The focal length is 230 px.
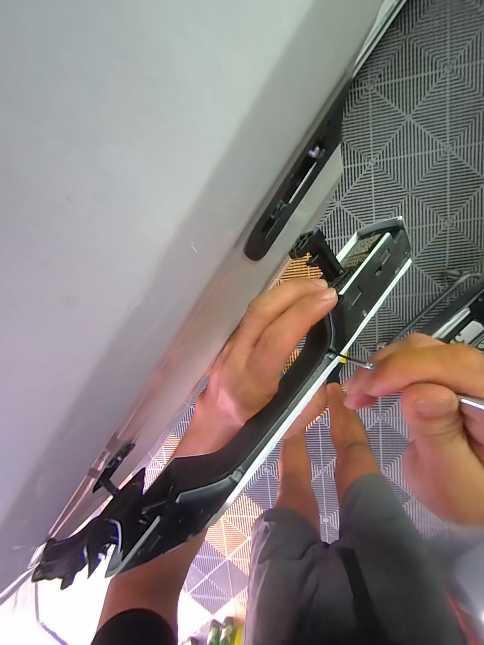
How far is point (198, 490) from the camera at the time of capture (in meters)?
0.135

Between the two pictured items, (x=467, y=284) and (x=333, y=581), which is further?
(x=467, y=284)

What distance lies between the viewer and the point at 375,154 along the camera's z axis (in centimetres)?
92.8

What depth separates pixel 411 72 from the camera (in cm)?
88.0

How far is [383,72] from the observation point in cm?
88.8

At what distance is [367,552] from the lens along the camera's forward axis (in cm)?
42.3

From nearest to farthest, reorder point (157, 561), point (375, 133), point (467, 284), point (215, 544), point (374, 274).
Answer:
point (374, 274), point (157, 561), point (467, 284), point (375, 133), point (215, 544)

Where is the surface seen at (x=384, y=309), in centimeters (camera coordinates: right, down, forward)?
(62.3, -5.5, 101.5)

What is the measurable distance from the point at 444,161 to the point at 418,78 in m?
0.325

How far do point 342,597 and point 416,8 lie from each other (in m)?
1.748

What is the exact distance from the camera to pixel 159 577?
0.824 feet

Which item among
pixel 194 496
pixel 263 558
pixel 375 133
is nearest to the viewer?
pixel 194 496

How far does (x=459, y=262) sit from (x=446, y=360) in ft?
3.847

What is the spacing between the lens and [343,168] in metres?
0.939

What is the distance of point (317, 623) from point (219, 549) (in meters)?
1.233

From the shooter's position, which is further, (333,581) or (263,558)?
(263,558)

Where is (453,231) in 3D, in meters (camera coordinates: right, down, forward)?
(0.846, -0.365, 0.925)

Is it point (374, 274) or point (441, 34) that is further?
point (441, 34)

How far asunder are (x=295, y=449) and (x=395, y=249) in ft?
2.646

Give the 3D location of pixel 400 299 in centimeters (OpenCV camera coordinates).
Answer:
(68.2, -9.7, 99.5)

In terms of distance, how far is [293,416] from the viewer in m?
0.157

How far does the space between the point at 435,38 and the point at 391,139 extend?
359 mm

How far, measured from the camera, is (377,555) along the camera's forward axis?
0.416m
